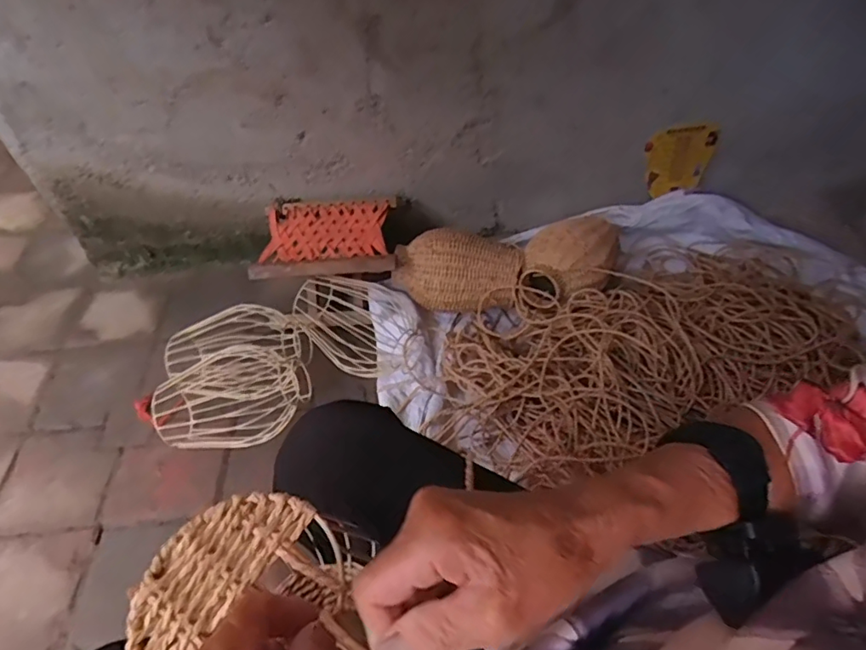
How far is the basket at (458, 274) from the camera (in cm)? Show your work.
Opposite edges: (395, 255), (516, 284)
Physical size ≈ 26.0 cm
Size in the image = √((516 − 395)² + (284 − 255)²) = 124 px
Focal length ≈ 540 px
Distance from the camera = focal length × physical size / size in the image = 540 × 26.0 / 124 = 113.2 cm
